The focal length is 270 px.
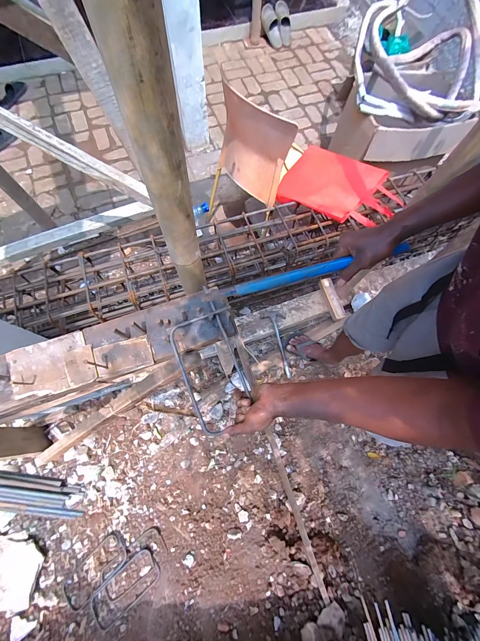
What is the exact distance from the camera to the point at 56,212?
156.0 centimetres

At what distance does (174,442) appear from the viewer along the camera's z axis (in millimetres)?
1161

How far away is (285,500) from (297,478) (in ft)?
0.31

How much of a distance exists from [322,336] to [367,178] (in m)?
0.71

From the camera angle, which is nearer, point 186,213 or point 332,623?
point 186,213

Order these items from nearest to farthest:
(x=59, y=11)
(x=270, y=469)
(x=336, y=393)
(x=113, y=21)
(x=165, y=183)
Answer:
(x=113, y=21), (x=165, y=183), (x=336, y=393), (x=59, y=11), (x=270, y=469)

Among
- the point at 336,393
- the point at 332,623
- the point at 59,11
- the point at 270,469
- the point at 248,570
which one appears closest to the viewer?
the point at 336,393

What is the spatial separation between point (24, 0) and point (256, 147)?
729 millimetres

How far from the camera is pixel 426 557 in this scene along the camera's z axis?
85.1 cm

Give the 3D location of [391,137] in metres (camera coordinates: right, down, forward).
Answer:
(0.723, -0.876, 1.289)

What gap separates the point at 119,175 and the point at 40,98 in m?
1.67

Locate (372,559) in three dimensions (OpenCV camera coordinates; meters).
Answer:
(0.443, 0.796, 0.899)

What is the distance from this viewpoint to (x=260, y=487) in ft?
3.56

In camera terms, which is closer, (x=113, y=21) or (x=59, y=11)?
(x=113, y=21)

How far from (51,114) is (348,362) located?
2404 mm

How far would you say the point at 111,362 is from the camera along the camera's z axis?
56.2 centimetres

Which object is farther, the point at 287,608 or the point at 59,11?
the point at 287,608

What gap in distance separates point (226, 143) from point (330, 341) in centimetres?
100.8

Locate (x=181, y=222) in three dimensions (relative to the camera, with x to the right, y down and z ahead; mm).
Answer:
(-103, -172, 471)

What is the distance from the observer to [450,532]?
90.4 cm

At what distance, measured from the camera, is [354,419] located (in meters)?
0.41

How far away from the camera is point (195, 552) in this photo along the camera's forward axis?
0.98 m

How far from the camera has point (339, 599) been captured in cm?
85.0
